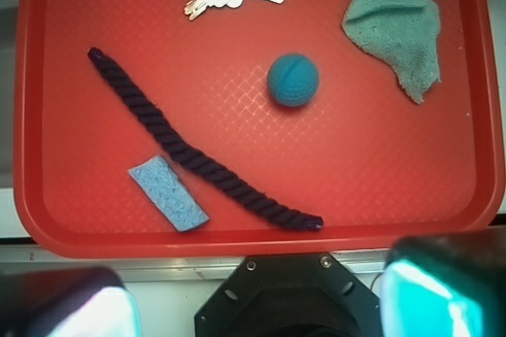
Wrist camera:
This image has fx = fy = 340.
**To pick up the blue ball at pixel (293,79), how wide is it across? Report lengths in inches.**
around 1.5in

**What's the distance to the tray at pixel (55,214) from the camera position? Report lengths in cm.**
around 27.7cm

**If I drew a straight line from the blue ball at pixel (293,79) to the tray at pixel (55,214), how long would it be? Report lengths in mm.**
around 224mm

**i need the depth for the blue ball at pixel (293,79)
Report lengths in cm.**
around 25.2cm

